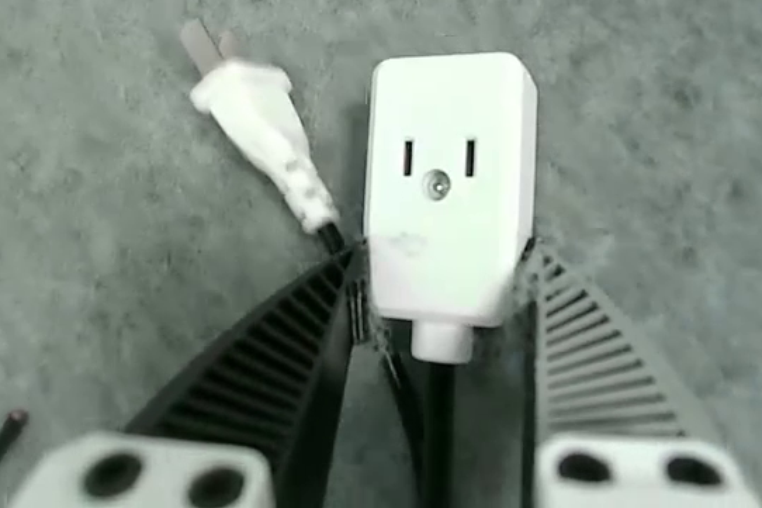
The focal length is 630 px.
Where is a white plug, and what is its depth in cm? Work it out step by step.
Pixel: (454, 118)
Opposite edges: (444, 362), (454, 55)
Span in pixels = √((454 − 444)² + (362 − 55)²) = 307 px
True span ≈ 6.1 cm
Distance = focal length × true span / span in pixels = 630 × 6.1 / 307 = 12.5 cm
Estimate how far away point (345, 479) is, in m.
0.140
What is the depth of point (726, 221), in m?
0.117
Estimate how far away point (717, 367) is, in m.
0.115
